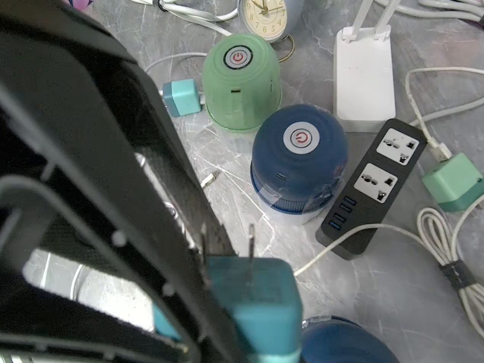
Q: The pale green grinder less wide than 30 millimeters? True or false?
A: false
